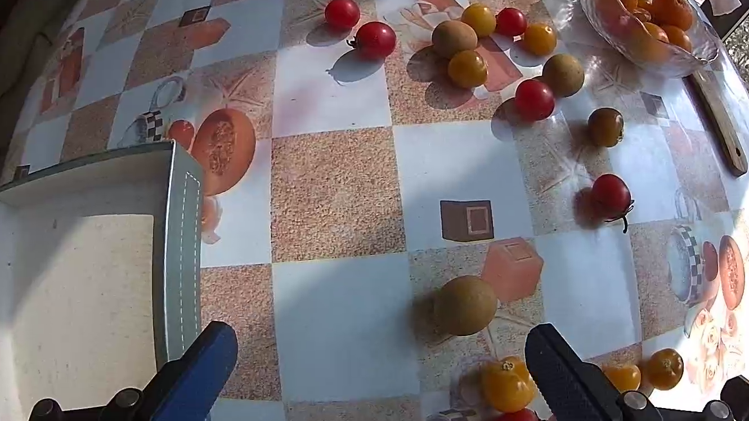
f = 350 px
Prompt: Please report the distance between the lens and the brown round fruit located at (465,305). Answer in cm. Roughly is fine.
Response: approx. 13 centimeters

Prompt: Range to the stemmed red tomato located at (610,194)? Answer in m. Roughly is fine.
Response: approx. 0.15 meters

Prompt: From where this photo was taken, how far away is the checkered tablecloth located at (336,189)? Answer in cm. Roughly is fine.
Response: approx. 17 centimeters

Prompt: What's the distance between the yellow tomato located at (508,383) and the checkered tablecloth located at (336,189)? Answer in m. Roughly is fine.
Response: approx. 0.12 meters

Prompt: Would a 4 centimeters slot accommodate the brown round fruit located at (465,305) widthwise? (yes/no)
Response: yes

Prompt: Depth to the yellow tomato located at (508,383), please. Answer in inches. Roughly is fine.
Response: approx. 5 inches

